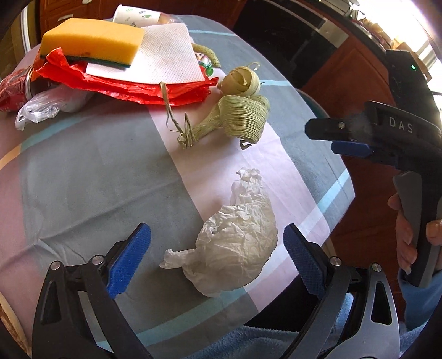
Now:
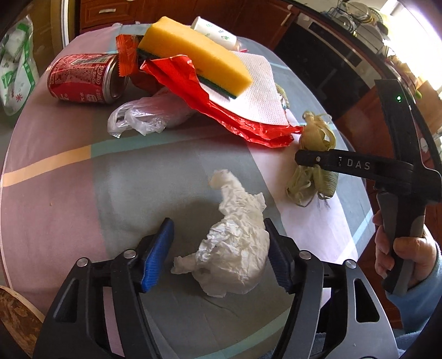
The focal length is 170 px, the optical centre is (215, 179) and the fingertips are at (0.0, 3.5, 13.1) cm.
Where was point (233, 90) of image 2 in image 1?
[124, 59]
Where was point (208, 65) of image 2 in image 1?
[92, 45]
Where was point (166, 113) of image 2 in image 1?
[58, 99]
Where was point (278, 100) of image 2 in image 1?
[193, 59]
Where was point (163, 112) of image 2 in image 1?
[56, 99]
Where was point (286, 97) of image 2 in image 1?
[214, 57]
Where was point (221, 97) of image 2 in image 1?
[112, 70]
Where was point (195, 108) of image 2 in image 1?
[75, 87]
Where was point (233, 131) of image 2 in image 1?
[121, 98]
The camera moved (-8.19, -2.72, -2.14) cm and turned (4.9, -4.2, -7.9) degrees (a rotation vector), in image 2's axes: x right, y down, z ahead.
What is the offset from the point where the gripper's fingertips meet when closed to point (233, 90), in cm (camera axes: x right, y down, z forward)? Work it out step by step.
Match in image 1: (124, 59)
Lens distortion: too large to triangulate
Depth ≈ 15.2 cm
Right of the camera ≈ 1.8 cm
Down from the camera ≈ -8.9 cm
Offset = (right, down, depth) - fingertips = (1.8, -8.9, 15.2) - (0.0, 3.5, 13.1) = (1.8, -12.4, 2.1) cm
Would the fingertips close on that exact spot? no
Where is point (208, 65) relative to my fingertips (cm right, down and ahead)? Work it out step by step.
Match in image 1: (92, 45)
Lens distortion: too large to triangulate
Depth ≈ 12.5 cm
Right of the camera ≈ -0.7 cm
Down from the camera ≈ -10.1 cm
Offset = (right, down, depth) - fingertips = (-0.7, -10.1, 12.5) - (0.0, 3.5, 13.1) = (-0.7, -13.6, -0.6) cm
Would the fingertips close on that exact spot? no
